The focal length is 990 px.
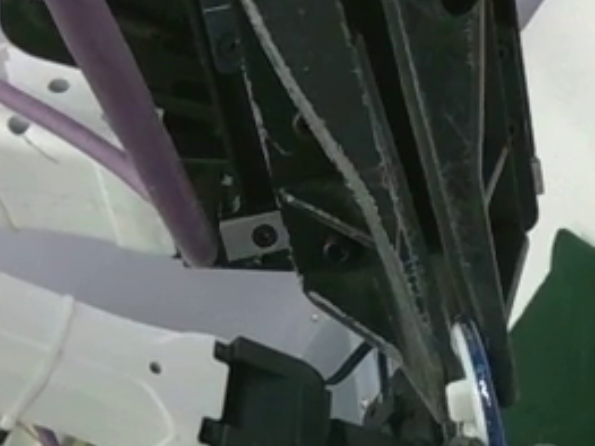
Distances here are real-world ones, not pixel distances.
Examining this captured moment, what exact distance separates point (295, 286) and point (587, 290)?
38.0 centimetres

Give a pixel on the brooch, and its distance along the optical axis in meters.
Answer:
(473, 392), 0.158 meters

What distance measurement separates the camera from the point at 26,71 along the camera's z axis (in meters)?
0.37

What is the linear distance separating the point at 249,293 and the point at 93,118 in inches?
19.82

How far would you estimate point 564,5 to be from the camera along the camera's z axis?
2.199 ft

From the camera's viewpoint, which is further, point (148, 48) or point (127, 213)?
point (127, 213)

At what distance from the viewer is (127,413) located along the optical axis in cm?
49.8

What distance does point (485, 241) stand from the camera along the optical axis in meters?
0.18

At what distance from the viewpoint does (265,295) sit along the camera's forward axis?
0.86 meters

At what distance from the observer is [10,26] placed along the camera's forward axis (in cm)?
32.8

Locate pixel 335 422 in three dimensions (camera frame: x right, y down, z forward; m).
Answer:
(0.023, 0.114, 0.567)

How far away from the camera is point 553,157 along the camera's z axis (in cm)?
60.0

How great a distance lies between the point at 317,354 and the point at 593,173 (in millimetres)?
345

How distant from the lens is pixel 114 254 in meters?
0.82

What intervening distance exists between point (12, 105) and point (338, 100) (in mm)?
197

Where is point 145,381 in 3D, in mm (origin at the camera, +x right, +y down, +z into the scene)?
(-71, 78, 502)
